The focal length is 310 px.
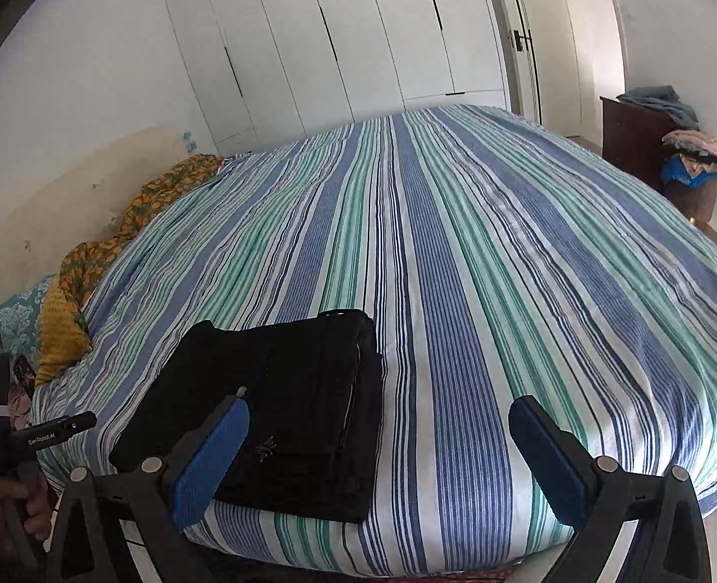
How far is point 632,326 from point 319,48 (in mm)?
2415

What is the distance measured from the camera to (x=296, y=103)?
2021mm

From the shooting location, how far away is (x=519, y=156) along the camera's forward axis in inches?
25.11

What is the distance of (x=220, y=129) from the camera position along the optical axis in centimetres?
214.9

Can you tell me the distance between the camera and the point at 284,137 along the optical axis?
2212 mm

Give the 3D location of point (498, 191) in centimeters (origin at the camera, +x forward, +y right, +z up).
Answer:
(52.2, 26.4, 19.4)

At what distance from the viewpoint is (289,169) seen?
3.654 feet

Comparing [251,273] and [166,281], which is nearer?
[251,273]

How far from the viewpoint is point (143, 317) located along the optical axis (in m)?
0.573

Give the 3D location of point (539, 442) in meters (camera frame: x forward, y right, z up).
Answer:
(0.074, 0.055, -0.046)

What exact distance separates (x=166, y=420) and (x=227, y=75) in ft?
8.430

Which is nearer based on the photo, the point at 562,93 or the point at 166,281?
the point at 166,281

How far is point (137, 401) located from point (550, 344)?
0.551m

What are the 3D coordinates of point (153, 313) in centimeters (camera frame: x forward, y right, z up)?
(56.9, -45.5, -4.2)

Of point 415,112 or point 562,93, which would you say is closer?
point 415,112

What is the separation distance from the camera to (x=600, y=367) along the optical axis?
21.0 centimetres

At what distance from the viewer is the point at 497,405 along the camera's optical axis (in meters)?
0.219

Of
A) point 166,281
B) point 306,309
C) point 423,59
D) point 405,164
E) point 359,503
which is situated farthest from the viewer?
point 423,59

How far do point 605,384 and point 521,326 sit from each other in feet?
0.360

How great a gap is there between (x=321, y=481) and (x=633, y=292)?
0.393 meters

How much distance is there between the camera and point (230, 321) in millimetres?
459

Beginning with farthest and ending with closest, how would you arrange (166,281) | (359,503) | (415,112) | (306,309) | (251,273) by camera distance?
(415,112) > (166,281) > (251,273) > (306,309) > (359,503)

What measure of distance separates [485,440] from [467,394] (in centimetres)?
5.0
